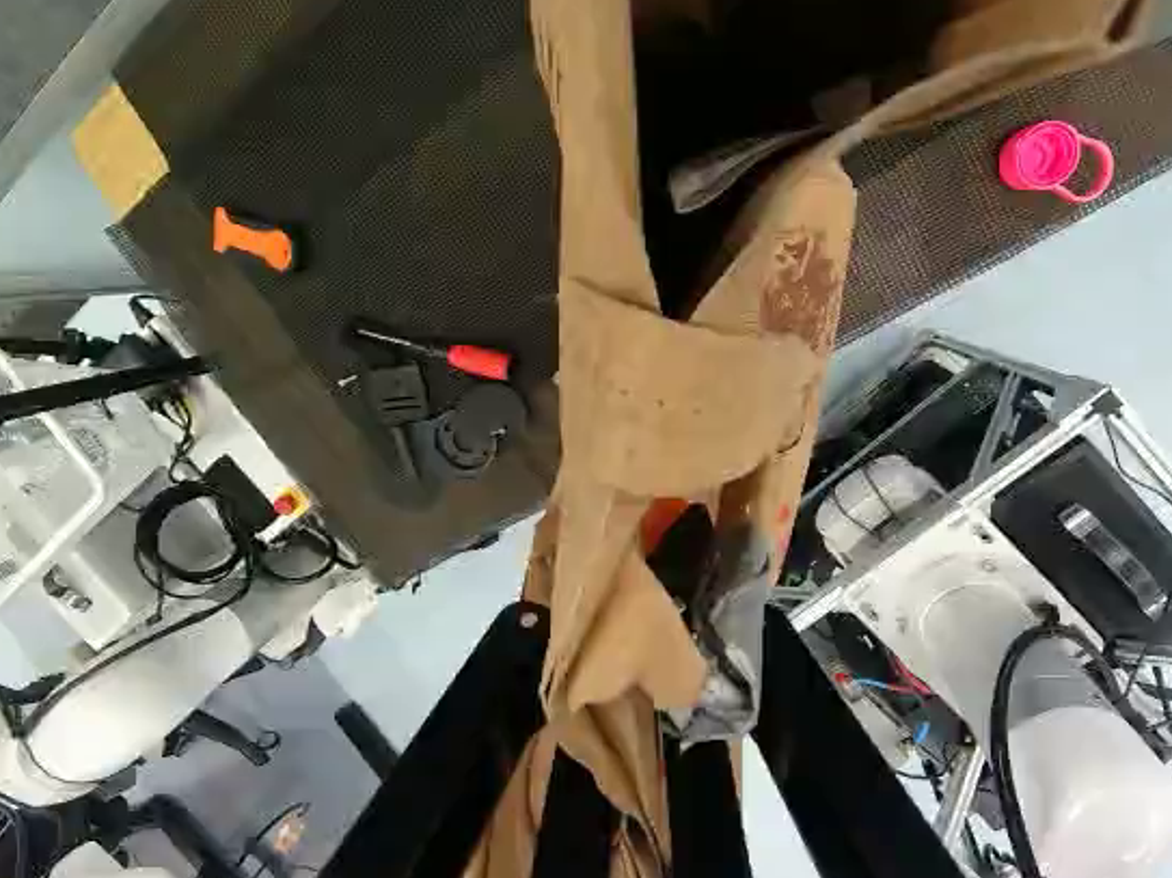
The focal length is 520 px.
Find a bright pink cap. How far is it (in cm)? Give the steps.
Position in the image: (1045, 156)
Endpoints: (1001, 147), (1112, 173)
Size in pixels = √((1112 − 1001)² + (173 − 147)²) = 114 px
Real size ≈ 9.1 cm
Depth = focal length × real size ÷ size in pixels = 520 × 9.1 ÷ 114 = 41.5 cm
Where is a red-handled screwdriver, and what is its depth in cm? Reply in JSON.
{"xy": [480, 359], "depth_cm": 50.5}
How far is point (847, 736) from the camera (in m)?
0.10
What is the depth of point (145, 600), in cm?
75.4
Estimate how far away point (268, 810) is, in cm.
179.9
